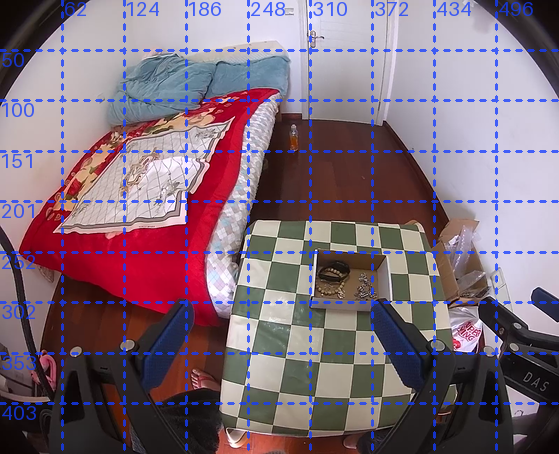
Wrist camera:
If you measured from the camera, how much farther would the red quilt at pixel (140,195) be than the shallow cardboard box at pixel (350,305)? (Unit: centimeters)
By about 27.2 centimetres.

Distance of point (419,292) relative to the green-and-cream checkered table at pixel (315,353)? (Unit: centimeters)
approx 31.4 centimetres

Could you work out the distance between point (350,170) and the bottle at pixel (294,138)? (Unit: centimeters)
It comes to 51.8 centimetres.

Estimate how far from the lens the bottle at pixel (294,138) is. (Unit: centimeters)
The bottle at pixel (294,138) sits about 158.8 centimetres away.

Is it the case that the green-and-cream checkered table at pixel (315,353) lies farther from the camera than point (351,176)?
No

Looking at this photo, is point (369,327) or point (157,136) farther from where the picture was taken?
It would be point (157,136).

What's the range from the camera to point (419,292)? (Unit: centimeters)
It's roughly 46.5 centimetres from the lens.

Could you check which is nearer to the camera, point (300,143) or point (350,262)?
It's point (350,262).

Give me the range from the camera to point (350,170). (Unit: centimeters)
Depth: 148.3 centimetres.

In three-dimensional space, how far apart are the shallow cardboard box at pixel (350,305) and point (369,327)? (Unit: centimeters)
I get 8.0 centimetres.

